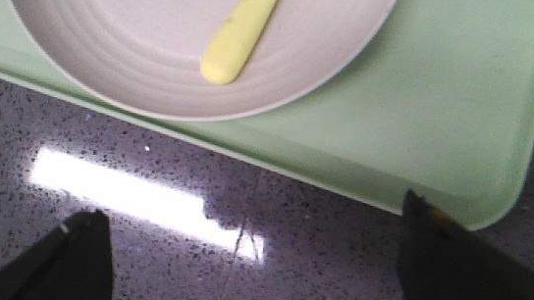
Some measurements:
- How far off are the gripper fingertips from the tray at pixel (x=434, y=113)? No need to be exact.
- 7 inches
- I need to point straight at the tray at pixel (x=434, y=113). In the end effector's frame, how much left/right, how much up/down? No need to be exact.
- 4 inches right / 1 inch down
